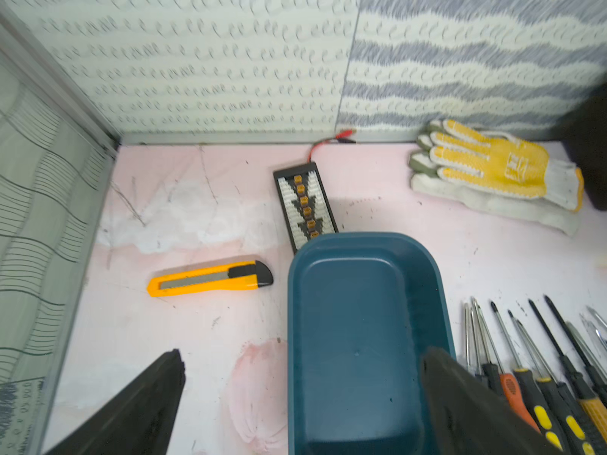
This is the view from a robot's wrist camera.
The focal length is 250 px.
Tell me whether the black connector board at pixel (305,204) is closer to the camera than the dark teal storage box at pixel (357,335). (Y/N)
N

